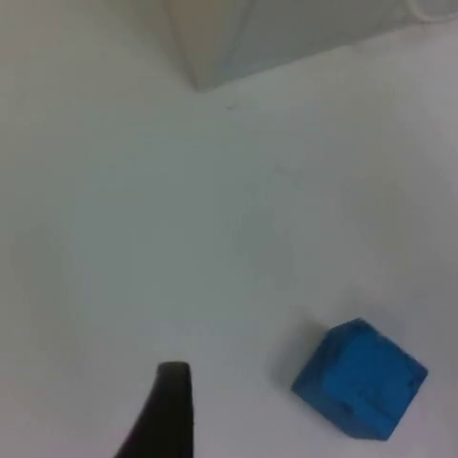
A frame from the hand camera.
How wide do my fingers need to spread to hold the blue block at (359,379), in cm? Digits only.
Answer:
6.2
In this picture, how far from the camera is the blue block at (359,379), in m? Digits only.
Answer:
0.328
